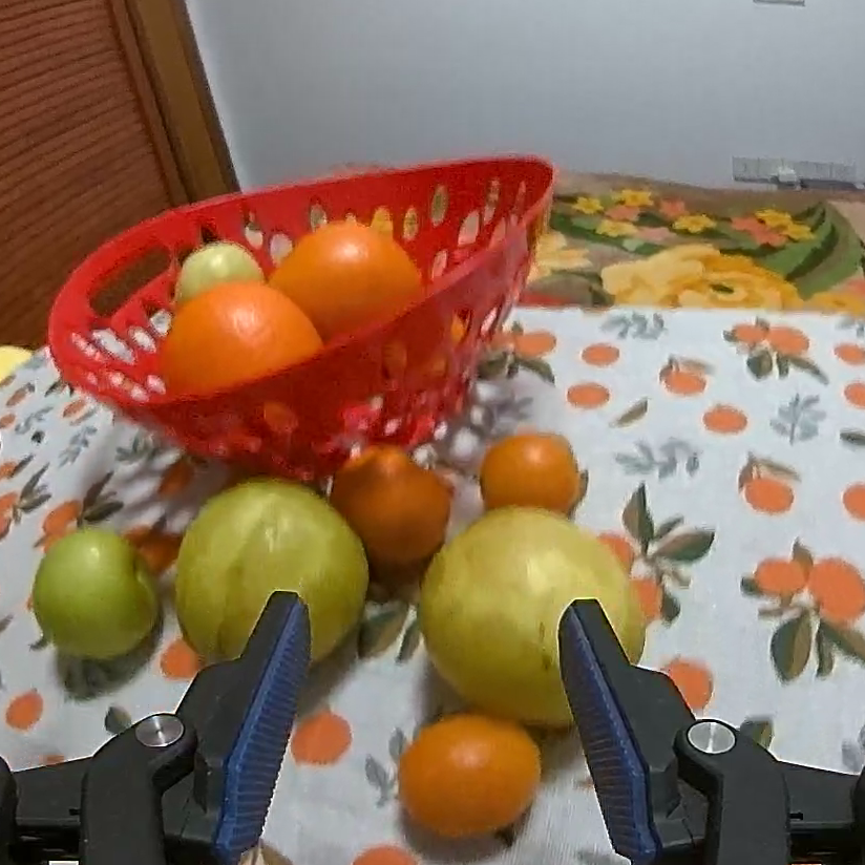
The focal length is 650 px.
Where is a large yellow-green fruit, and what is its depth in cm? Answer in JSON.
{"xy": [500, 588], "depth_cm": 15.7}
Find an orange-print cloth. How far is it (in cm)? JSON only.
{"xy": [792, 488], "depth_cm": 22.9}
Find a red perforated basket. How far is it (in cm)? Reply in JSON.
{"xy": [470, 218], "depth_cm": 35.2}
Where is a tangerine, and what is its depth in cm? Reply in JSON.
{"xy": [237, 332], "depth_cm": 25.8}
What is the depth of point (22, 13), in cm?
78.1
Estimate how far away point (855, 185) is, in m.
1.652
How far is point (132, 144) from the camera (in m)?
1.117
